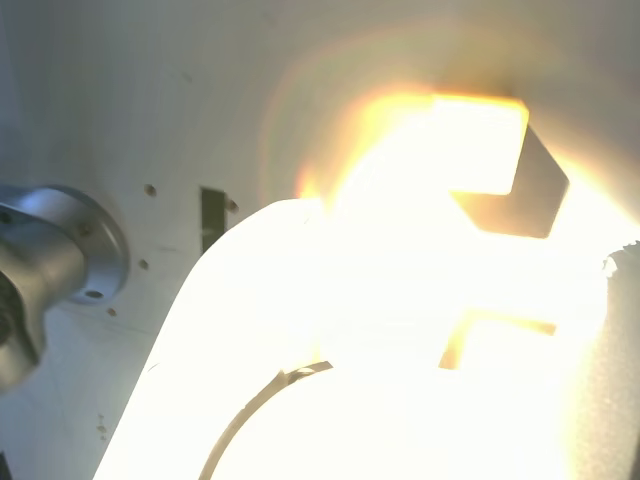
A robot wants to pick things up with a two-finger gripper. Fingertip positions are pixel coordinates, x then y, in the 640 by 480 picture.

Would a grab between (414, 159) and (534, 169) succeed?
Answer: Yes

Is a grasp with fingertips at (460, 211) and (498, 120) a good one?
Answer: No

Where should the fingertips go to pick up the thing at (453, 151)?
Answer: [[424, 152], [537, 127]]

